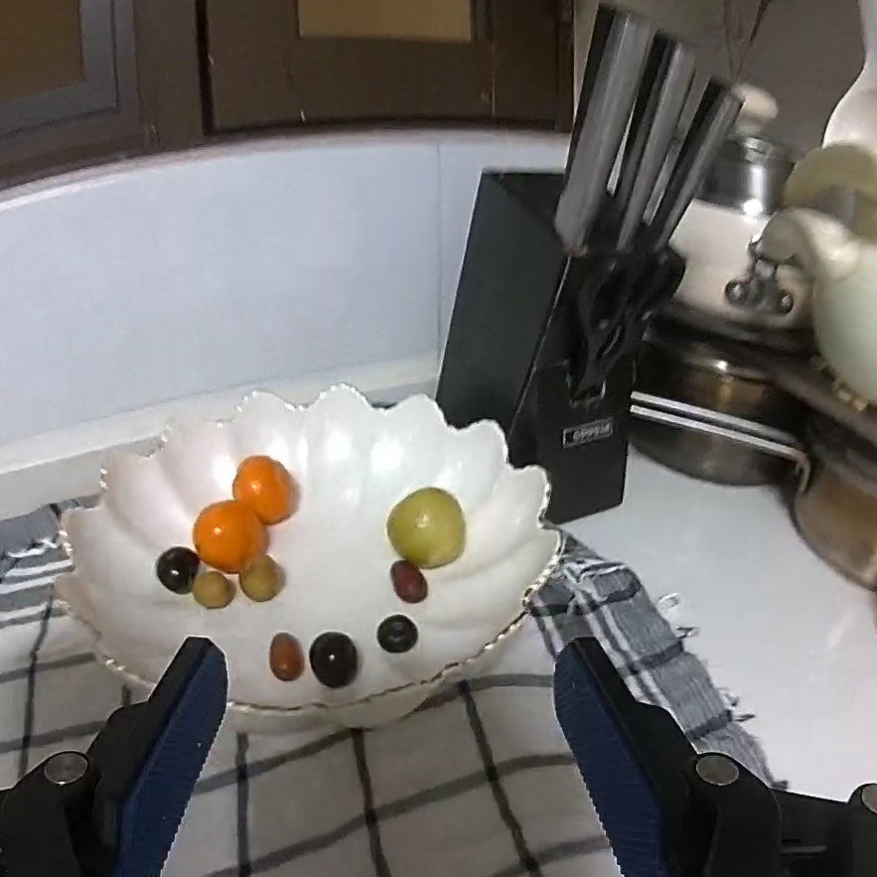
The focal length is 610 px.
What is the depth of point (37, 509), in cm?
43.7
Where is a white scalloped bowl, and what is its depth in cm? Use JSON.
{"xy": [481, 473], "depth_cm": 39.5}
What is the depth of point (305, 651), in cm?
32.6
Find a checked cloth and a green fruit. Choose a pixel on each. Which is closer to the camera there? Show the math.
Checked cloth: at (363, 849), depth: about 23.3 cm
Green fruit: at (427, 529), depth: about 35.7 cm
Compare the depths: 23.3 < 35.7
Closer to the camera: checked cloth
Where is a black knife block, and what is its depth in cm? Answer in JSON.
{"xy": [545, 352], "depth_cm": 35.5}
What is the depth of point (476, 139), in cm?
46.1
